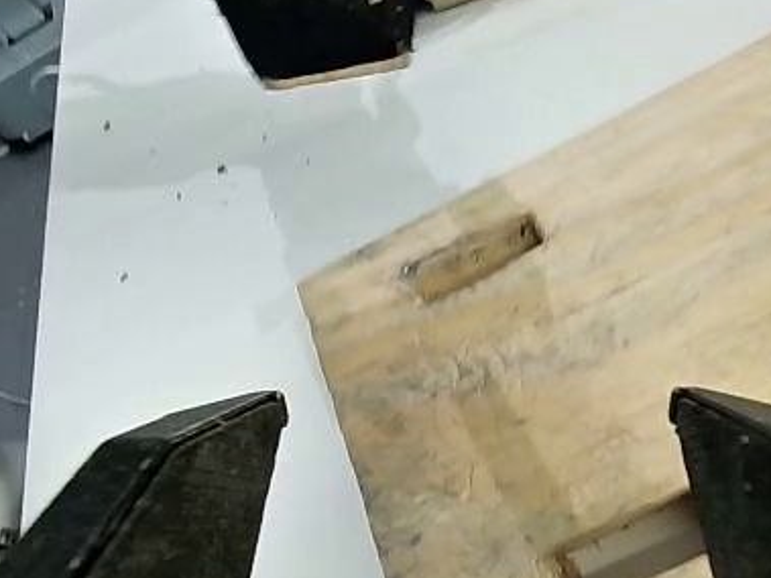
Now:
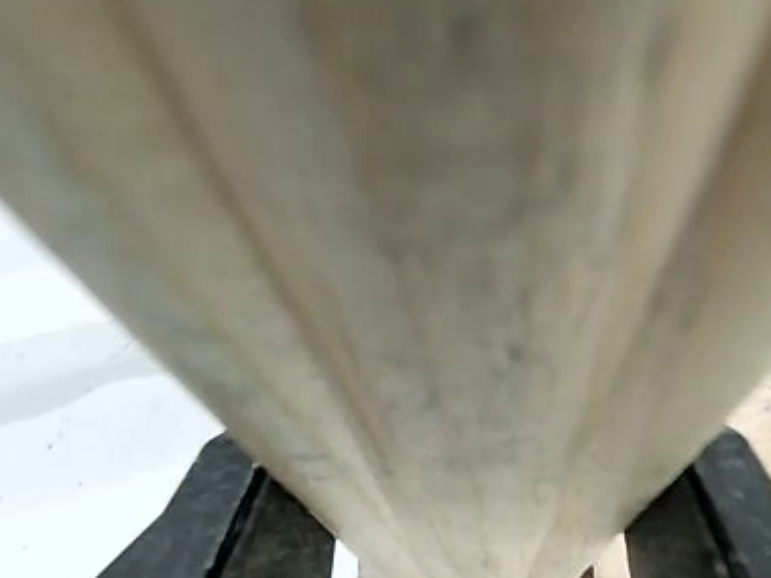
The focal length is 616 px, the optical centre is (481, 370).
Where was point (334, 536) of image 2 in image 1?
on the gripper
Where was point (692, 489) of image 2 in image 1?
on the gripper
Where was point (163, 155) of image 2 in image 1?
out of view
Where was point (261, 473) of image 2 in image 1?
on the gripper
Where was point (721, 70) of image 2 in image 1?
out of view
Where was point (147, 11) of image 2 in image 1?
out of view
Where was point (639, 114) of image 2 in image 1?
out of view
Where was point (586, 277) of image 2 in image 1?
out of view
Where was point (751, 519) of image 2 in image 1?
on the gripper
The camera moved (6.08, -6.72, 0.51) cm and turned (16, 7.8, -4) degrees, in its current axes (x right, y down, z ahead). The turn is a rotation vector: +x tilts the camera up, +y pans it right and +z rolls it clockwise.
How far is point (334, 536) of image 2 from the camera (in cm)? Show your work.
In image 1: it moves with the camera, so can't triangulate
Depth by eye ≈ 8.2 cm
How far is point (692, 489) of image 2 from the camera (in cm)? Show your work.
In image 1: it moves with the camera, so can't triangulate
Depth by eye ≈ 6.6 cm
